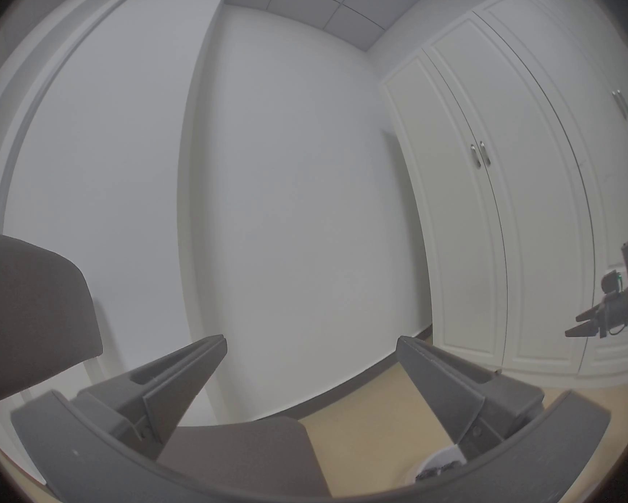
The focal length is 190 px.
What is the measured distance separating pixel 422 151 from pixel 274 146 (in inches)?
30.14

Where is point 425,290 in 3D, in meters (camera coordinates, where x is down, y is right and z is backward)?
(0.289, 0.808, -1.237)

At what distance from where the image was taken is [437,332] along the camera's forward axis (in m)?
0.885

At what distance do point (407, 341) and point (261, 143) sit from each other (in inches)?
35.63

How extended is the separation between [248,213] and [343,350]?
2.500ft

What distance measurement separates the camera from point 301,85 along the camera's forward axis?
909mm

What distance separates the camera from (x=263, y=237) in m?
0.725

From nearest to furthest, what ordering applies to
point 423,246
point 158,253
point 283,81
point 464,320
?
point 158,253 → point 464,320 → point 283,81 → point 423,246

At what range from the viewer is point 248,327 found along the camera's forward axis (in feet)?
2.157

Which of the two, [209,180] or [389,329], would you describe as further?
[389,329]

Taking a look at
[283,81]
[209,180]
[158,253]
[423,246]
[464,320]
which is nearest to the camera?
[158,253]

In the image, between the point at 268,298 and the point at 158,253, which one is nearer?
the point at 158,253

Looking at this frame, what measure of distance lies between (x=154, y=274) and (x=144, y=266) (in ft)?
0.090

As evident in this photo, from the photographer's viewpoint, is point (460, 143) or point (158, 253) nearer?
point (158, 253)

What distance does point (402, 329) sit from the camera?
1.075m

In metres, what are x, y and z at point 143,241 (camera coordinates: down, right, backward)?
(-0.019, -0.359, -0.308)

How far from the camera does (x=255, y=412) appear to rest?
2.016ft

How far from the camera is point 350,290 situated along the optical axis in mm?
902

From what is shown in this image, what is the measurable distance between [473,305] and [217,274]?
3.680 feet

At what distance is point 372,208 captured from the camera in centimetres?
104.6

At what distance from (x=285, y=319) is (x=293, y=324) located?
0.045m

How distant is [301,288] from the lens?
78.0 centimetres

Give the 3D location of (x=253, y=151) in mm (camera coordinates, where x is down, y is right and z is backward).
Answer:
(-439, -263, -736)
